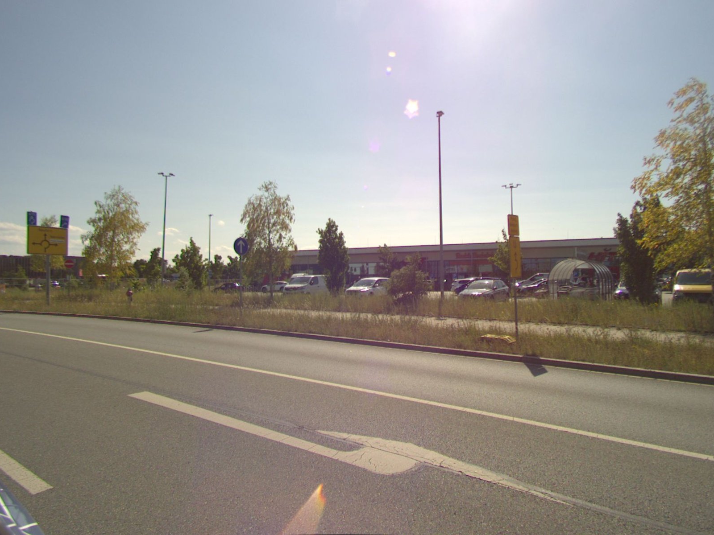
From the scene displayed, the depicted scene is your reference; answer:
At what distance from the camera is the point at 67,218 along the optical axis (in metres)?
22.7

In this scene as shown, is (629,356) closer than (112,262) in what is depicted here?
Yes

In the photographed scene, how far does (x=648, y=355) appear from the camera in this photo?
311 inches

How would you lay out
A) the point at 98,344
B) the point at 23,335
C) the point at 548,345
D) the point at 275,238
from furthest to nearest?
the point at 275,238 → the point at 23,335 → the point at 98,344 → the point at 548,345

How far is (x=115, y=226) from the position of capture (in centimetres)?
3068

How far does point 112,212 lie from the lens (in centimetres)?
3193

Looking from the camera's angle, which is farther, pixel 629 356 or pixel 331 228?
pixel 331 228

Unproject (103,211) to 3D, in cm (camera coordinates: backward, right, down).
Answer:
(-3124, -1806, -389)

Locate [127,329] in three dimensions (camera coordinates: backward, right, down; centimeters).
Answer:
(-1344, -701, 183)

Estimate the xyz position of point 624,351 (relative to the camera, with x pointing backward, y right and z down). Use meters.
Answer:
(-8.91, 5.27, 1.60)

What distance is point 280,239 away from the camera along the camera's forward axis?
942 inches

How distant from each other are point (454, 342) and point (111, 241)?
92.3ft

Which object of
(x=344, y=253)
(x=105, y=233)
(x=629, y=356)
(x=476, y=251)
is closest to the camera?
(x=629, y=356)

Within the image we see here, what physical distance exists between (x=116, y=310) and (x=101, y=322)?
4.25 feet

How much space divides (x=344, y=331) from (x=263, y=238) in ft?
42.8

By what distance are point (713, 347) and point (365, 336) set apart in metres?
6.76

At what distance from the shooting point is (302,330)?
11.9 meters

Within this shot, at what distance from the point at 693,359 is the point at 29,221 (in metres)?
26.0

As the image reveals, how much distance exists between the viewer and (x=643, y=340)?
945 cm

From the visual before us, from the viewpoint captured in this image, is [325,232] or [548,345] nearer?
[548,345]

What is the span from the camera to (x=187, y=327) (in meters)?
14.0

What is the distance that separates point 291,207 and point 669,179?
55.6 ft

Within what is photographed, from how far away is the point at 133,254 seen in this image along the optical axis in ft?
104
